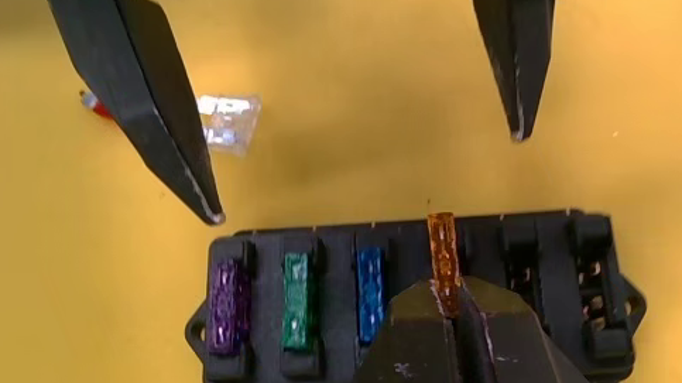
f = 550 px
[request] After turning the picture upside down, would the green fuse at (300, 320) end up nearer the top edge than the orange fuse at (444, 243)?
[reply] Yes
[request] To stop the blue fuse at (372, 257) from being pushed sideways into the purple fuse at (230, 291), which side of the blue fuse at (372, 257) should a stopper go on, right or left, as the camera sees it?
[reply] Left
[request] Is the horizontal gap from the purple fuse at (230, 291) to the left edge bigger than half the image width?
[reply] No
[request] If the image were displayed upside down on a monitor, which of the green fuse at (300, 320) or the orange fuse at (444, 243) would a viewer see further up the screen?
[reply] The green fuse
